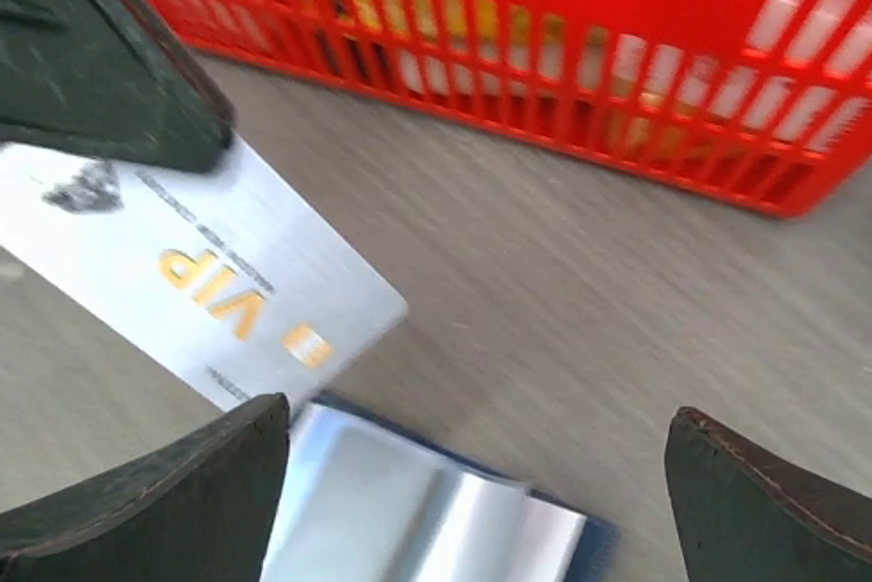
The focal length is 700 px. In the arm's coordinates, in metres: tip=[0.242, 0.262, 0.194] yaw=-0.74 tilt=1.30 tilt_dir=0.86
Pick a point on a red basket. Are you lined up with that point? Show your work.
Red basket: pixel (724, 52)
Spot straight below the gripper: (504, 530)
Offset right in the picture ≈ 0.085 m
Offset up in the picture ≈ 0.153 m
Picture right, in the arm's axes = (cos(yaw), sin(yaw)) = (cos(-0.74), sin(-0.74)) = (0.738, -0.674)
Picture up, in the arm's axes = (-sin(yaw), cos(yaw)) = (0.674, 0.738)
Move = offset right · picture right + offset up · picture up = 0.085 · (0.738, -0.674) + 0.153 · (0.674, 0.738) = (0.166, 0.056) m
New position = tip + move = (0.242, 0.262) + (0.166, 0.056) = (0.408, 0.318) m
Length of the move = √(0.166² + 0.056²) = 0.175 m
Lined up (within 0.02 m)? 0.175 ≥ 0.02, so no
